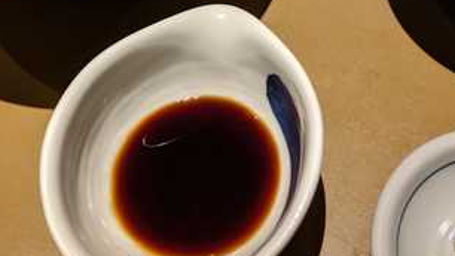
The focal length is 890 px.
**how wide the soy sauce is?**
0.052 m

